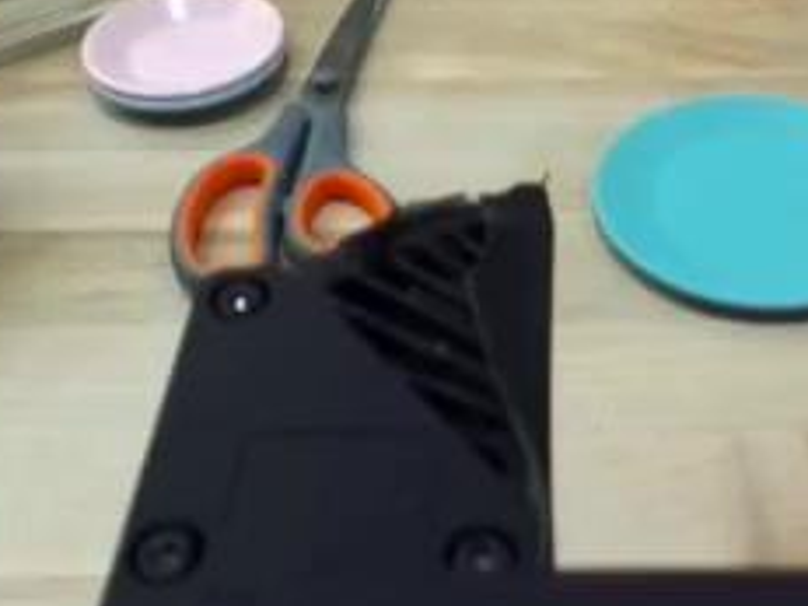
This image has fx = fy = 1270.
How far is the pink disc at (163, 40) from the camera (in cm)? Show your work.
Real size: about 7.9 cm
Opposite edges: (85, 40), (281, 40)
Size in pixels = 281 - 85 = 196 px
Distance = focal length * real size / size in pixels = 1270 * 7.9 / 196 = 51.2 cm
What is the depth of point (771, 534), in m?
0.345
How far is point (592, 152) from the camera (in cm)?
48.0
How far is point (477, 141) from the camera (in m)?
0.485
